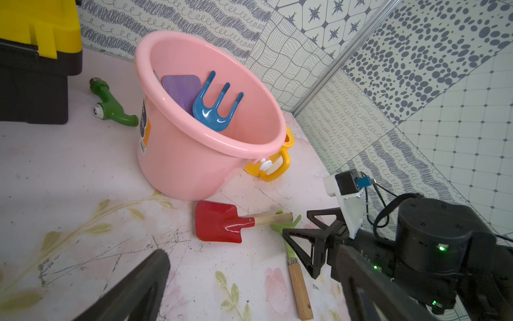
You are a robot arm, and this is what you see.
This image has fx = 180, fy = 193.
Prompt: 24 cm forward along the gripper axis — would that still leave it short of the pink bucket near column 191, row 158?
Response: No

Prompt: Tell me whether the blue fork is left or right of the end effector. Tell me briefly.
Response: The blue fork? left.

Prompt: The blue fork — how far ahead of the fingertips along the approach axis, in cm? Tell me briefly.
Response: 25.7 cm or so.

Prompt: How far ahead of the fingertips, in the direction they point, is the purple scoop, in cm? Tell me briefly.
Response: Approximately 25.9 cm.

